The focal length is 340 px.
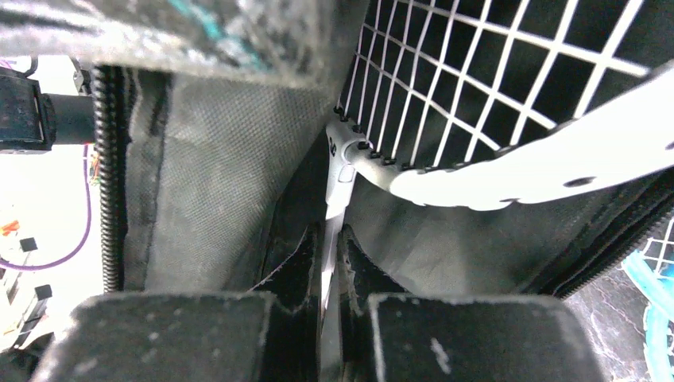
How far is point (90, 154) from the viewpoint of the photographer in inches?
20.11

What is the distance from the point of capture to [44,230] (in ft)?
2.24

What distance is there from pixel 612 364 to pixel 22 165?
3.179ft

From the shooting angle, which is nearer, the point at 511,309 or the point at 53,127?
the point at 511,309

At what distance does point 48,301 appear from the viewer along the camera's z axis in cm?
72.7

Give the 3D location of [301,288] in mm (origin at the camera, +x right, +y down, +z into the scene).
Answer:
(-8, 22, 80)

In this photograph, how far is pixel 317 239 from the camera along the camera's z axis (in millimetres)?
121

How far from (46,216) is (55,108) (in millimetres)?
378

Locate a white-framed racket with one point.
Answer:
[509,170]

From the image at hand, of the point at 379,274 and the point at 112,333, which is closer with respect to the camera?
the point at 112,333

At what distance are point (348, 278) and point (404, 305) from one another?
56mm

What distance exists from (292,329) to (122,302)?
0.067 ft

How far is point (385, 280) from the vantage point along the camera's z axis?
86 millimetres

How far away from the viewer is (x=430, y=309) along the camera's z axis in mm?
33

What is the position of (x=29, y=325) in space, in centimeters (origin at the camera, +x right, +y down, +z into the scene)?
(-72.9, 31.6, 81.3)

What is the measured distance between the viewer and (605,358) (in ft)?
0.59

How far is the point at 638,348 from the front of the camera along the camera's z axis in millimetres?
170

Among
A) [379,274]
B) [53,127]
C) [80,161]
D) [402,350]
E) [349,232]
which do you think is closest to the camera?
[402,350]
